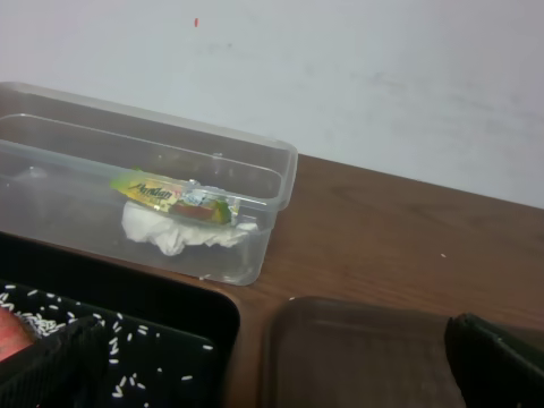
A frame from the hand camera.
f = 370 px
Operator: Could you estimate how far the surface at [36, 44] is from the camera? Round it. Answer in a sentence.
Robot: The distance from the camera to the surface at [36, 44] is 57 cm.
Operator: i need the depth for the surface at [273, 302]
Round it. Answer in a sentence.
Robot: The surface at [273, 302] appears at a camera distance of 32 cm.
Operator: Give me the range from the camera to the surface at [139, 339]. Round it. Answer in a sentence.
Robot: From where the picture was taken, the surface at [139, 339] is about 26 cm away.
